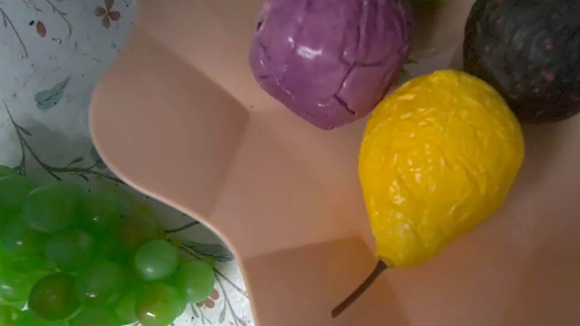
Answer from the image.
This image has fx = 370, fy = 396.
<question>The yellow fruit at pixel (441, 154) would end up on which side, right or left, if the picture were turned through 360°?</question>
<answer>right</answer>
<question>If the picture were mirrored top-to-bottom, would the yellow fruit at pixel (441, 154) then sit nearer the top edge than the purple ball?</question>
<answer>yes</answer>
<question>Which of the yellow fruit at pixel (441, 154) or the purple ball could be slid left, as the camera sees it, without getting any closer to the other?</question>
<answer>the purple ball</answer>
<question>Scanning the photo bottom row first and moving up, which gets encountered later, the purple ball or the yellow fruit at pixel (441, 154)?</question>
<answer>the purple ball</answer>
